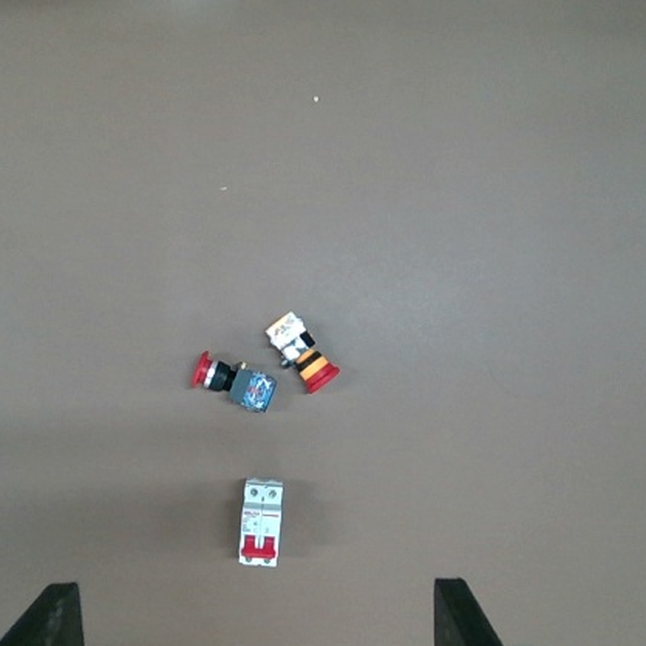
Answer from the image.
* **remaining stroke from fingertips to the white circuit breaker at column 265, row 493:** 39.1 cm
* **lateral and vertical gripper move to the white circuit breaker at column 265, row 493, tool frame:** left: 1.6 cm / down: 10.0 cm
